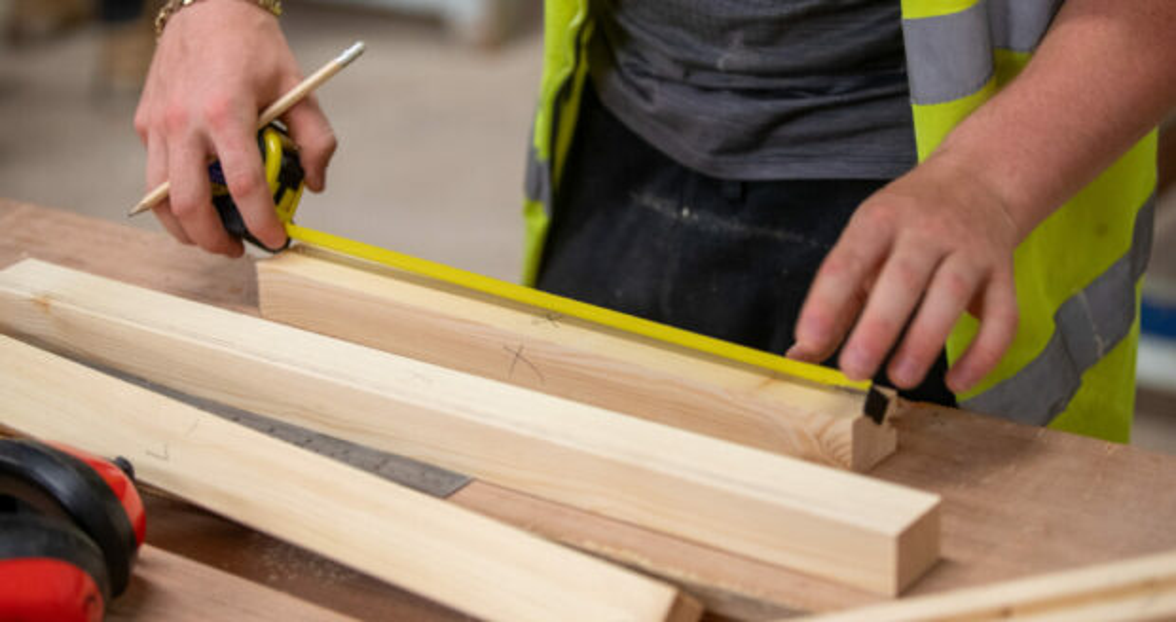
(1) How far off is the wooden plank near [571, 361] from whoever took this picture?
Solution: 100.2 centimetres.
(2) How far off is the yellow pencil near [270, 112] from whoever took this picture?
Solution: 114.5 centimetres.
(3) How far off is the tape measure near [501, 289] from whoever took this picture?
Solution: 105.0 centimetres.
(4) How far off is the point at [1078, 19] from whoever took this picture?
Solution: 101.2 centimetres.
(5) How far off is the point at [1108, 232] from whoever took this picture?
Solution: 115.8 centimetres.
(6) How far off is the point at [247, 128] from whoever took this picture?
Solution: 112.3 centimetres.
